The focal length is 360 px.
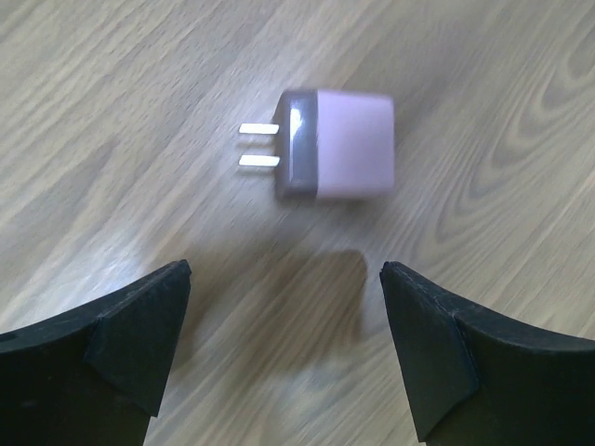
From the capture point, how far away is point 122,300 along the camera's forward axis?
0.327 feet

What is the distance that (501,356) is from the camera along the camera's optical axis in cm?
6.4

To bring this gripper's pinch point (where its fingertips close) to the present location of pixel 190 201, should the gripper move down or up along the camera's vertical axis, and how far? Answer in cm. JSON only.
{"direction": "up", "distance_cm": 2.8}

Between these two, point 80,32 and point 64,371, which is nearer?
point 64,371

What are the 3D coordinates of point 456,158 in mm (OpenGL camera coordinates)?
(75, 34, -175)

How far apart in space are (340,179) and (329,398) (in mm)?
100

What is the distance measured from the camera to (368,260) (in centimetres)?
16.8

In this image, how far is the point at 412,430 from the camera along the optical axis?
172 millimetres

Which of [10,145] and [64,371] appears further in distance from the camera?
[10,145]

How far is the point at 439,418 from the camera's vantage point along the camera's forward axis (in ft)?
0.31

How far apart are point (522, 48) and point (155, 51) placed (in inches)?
6.89

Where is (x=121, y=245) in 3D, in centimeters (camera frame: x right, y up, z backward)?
(-7.4, -0.7, -15.0)

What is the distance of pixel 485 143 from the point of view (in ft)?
0.58

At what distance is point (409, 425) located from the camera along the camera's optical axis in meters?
0.17

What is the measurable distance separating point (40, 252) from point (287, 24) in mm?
142

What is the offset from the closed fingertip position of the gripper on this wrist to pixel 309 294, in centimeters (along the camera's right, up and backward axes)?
(1.0, -1.3, -1.4)

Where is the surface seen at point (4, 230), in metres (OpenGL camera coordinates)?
(-0.118, -0.001, -0.143)

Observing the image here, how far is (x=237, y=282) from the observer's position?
158 mm

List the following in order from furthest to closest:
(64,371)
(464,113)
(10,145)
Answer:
(464,113), (10,145), (64,371)

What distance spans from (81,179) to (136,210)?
0.97 inches

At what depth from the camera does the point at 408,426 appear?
172 mm

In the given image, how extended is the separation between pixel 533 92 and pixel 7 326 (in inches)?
10.26

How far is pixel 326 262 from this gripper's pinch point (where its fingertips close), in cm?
2.3

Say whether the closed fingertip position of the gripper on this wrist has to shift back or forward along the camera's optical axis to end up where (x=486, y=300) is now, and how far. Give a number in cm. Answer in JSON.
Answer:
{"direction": "forward", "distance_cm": 2.9}

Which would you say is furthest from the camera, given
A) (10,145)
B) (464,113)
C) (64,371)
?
(464,113)

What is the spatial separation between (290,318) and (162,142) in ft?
0.31
